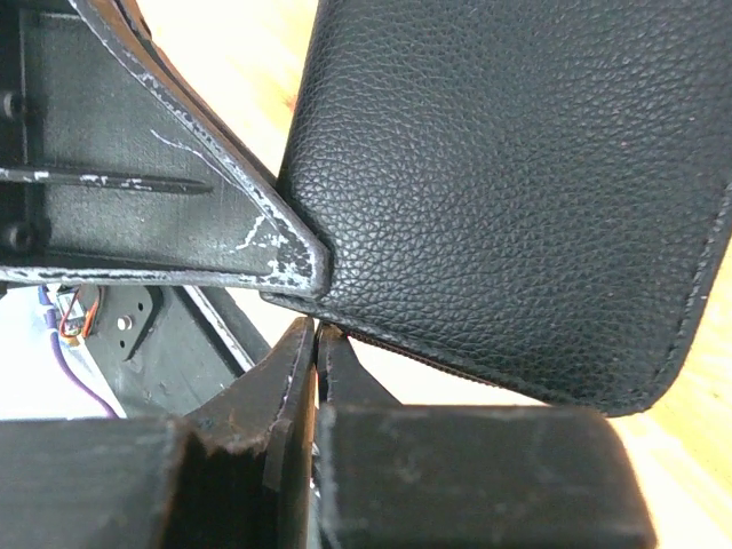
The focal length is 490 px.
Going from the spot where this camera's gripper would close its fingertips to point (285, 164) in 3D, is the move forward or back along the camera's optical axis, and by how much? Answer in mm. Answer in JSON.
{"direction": "back", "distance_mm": 23}

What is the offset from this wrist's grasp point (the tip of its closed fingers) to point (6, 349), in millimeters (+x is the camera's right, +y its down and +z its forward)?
(-351, 59, 326)

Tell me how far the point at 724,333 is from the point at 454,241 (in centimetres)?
11.8

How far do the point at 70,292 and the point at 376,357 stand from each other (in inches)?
11.74

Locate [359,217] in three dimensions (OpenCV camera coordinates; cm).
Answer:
(-0.2, -1.4, 11.9)

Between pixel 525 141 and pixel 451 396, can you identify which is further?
pixel 451 396

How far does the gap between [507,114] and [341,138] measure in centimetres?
3.8

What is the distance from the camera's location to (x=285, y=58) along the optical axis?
0.253 m

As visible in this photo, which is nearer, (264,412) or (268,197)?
(264,412)

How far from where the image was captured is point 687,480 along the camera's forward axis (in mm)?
180

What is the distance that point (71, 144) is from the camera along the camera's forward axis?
11.2 centimetres

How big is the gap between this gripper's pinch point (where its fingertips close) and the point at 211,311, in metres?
0.191

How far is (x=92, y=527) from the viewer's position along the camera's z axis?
28mm

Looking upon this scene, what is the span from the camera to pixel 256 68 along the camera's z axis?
0.867 feet

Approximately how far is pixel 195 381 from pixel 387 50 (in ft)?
0.880

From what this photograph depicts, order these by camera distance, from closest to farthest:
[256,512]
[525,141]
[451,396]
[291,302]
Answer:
[256,512] → [525,141] → [291,302] → [451,396]

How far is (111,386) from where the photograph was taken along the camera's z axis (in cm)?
37.2

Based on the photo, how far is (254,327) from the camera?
29.3cm

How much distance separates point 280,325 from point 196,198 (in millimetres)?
165

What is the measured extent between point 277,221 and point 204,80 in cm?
21.1

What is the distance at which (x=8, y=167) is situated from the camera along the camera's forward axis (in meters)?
0.104

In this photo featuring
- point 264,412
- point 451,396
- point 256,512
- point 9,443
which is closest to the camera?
point 9,443

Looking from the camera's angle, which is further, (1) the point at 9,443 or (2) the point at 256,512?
(2) the point at 256,512

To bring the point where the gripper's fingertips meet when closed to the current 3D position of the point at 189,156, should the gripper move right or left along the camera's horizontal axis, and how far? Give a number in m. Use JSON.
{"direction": "left", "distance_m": 0.028}

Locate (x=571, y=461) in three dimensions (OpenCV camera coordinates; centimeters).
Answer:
(1.3, 1.2, 3.3)

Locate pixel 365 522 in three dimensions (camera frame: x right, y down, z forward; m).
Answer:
(0.000, 0.015, 0.030)

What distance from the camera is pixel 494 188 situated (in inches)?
4.31
